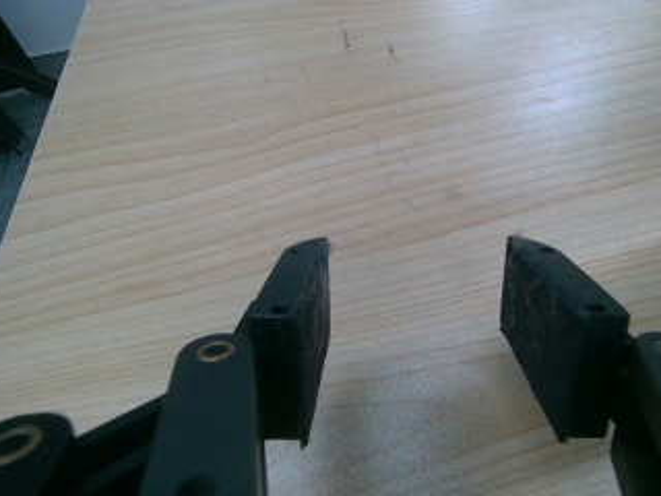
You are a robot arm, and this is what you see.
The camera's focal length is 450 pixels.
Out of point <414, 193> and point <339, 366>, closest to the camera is point <339, 366>.
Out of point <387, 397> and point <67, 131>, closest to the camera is point <387, 397>.
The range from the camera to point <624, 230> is 140mm.
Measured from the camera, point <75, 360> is 144mm away.
